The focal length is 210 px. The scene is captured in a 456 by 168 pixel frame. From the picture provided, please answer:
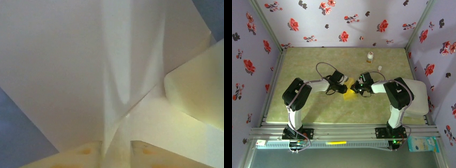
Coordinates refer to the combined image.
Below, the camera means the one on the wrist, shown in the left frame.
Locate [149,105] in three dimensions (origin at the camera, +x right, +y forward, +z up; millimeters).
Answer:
(19, 104, -10)

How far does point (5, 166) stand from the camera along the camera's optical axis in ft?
0.280

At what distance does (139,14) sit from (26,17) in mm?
52

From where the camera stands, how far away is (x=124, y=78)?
99mm

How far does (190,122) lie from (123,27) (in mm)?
61

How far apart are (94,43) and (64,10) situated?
0.77 inches

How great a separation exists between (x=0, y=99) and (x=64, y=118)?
2.7cm

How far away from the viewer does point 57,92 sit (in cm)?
9.0

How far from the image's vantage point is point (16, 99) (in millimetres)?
85

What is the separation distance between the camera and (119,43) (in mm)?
98

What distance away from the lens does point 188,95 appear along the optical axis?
0.301 ft

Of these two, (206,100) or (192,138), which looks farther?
(192,138)

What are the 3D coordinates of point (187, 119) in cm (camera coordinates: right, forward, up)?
(4.0, 11.1, -1.9)

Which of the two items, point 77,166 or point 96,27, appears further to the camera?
point 96,27

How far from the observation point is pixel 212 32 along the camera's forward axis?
0.114m

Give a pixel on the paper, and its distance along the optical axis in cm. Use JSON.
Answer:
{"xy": [50, 35], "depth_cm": 8.8}

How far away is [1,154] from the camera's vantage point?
8.5 cm
